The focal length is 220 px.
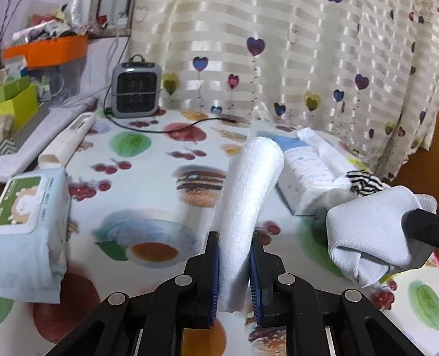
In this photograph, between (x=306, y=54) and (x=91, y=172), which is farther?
(x=306, y=54)

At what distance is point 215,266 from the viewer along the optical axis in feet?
0.301

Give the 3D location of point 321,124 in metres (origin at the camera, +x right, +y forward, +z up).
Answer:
(0.390, 0.753, 0.207)

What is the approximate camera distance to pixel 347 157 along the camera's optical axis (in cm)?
51.2

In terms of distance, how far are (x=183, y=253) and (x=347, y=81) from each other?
80.6 centimetres

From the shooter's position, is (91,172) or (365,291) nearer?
(365,291)

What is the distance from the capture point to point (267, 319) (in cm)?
6.4

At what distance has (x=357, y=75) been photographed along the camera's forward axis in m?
0.665

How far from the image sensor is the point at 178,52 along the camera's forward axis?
1.821 ft

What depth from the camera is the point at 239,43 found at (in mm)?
587

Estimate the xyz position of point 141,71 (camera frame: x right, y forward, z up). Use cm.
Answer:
(-17.6, 42.2, 23.7)

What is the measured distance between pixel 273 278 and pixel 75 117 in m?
0.623

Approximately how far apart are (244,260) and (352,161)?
460 mm

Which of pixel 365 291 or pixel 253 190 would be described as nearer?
pixel 253 190

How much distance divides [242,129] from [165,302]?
49.4 centimetres

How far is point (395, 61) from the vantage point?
23.06 inches

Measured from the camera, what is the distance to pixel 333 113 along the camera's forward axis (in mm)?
707
